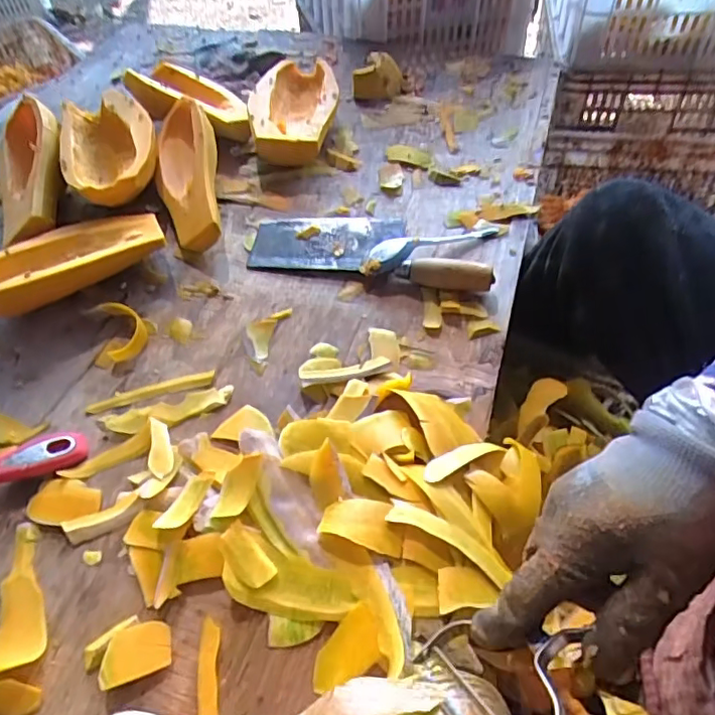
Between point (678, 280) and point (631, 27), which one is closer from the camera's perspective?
point (678, 280)

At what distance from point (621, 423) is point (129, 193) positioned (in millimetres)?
581

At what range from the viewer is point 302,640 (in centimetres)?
40.8

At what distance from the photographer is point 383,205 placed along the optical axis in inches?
27.67

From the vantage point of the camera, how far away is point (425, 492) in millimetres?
451

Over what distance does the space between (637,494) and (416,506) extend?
0.640 ft

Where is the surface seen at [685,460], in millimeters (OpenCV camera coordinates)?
(154, 48, 277)

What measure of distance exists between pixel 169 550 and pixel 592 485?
307mm

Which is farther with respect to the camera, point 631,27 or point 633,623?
point 631,27

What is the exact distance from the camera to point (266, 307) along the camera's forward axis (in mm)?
606

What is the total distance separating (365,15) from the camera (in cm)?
85.7

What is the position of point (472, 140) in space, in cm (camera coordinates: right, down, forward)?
(15.2, -28.7, 77.3)

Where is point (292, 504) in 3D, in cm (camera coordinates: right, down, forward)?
(-5.1, 11.5, 45.4)

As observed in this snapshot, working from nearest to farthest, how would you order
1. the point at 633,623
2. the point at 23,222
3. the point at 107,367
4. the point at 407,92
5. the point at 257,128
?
the point at 633,623 < the point at 107,367 < the point at 23,222 < the point at 257,128 < the point at 407,92

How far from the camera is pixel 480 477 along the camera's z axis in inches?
18.50

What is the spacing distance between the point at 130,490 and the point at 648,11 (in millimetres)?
1032

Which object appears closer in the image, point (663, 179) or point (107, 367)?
point (107, 367)

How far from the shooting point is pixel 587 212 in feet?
1.768

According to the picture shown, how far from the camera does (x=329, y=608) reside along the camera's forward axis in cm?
41.3

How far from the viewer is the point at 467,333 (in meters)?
0.577

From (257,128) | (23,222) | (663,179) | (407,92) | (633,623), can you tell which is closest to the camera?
(633,623)

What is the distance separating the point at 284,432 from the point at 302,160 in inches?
15.88

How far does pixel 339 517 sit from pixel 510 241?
37.8 cm
